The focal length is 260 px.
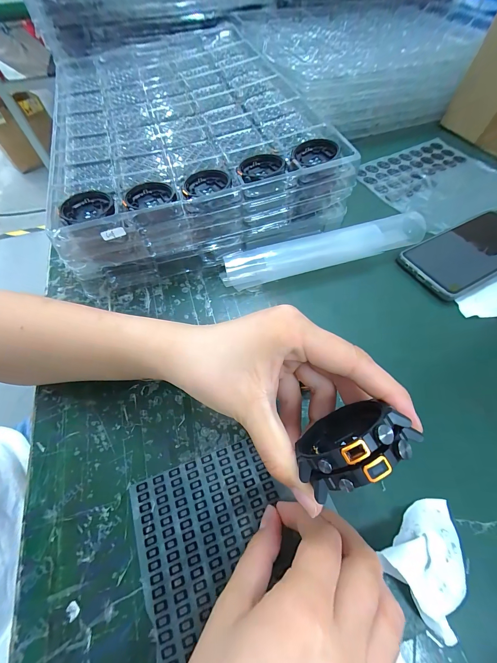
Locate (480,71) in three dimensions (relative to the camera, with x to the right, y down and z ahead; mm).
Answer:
(344, -385, 391)

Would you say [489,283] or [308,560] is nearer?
[308,560]

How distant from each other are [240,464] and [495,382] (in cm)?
23.8

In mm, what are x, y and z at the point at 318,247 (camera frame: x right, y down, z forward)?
(73, -88, 277)

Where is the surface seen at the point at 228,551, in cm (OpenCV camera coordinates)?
(-1.3, 14.2, 17.0)

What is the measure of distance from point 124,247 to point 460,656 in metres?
0.372

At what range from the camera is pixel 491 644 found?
152 mm

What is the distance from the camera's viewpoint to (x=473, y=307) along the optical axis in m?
0.271

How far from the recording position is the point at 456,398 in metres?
0.236

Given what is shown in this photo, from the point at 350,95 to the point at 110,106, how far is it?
348mm

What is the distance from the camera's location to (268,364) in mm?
136

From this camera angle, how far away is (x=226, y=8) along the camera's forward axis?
48.3 cm

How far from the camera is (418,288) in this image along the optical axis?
28.7cm

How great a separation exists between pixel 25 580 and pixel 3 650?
0.200 meters

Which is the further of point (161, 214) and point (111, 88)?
point (111, 88)

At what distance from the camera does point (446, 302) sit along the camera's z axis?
274 mm

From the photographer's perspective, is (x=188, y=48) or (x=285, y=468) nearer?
(x=285, y=468)

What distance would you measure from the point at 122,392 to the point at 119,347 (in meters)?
0.074

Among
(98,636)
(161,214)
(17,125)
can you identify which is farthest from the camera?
(17,125)

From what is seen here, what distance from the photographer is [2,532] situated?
0.942 feet

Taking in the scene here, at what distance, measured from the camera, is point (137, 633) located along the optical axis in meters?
0.153

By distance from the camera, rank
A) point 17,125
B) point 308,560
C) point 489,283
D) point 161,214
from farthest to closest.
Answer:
point 17,125 → point 489,283 → point 161,214 → point 308,560

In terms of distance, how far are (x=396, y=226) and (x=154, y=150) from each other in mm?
298
